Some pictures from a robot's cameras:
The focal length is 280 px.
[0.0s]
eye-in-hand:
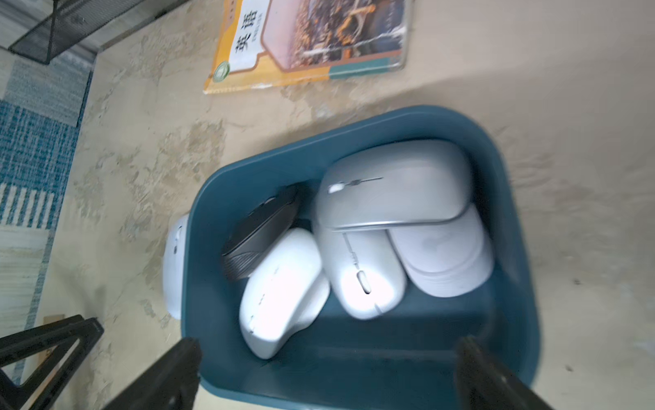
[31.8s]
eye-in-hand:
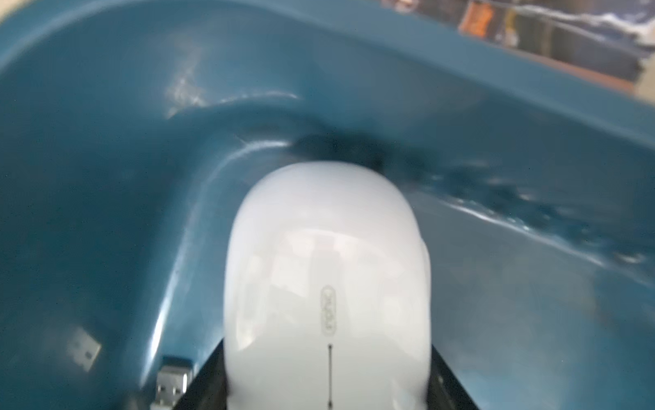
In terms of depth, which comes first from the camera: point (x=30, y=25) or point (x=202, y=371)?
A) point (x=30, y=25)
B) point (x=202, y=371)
A)
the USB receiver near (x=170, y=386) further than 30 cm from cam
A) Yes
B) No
B)
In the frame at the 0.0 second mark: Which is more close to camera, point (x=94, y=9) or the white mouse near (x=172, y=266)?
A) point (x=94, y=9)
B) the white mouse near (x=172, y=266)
B)
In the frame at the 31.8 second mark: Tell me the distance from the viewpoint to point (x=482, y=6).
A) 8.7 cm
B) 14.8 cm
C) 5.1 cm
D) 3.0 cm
A)
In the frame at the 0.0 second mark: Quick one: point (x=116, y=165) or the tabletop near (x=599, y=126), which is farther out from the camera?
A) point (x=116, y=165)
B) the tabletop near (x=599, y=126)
A)
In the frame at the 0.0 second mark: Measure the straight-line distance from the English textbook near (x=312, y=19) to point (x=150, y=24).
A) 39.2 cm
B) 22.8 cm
A)
